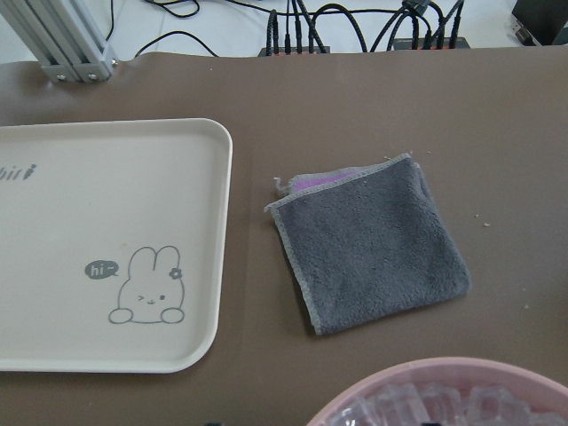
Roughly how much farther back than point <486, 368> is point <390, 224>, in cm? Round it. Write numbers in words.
Eleven centimetres
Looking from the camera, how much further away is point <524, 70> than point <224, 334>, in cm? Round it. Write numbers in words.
Eight centimetres
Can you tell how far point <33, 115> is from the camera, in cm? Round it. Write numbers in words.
Forty-one centimetres
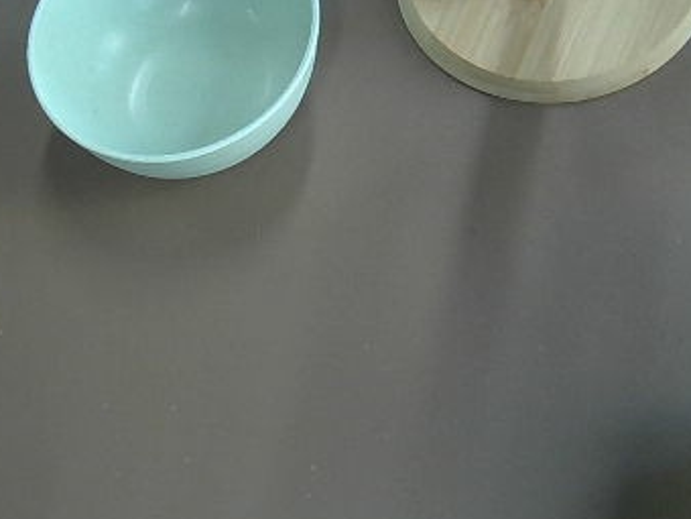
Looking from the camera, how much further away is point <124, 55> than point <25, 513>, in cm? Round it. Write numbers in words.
Six centimetres
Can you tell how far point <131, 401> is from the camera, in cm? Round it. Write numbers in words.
Forty-two centimetres
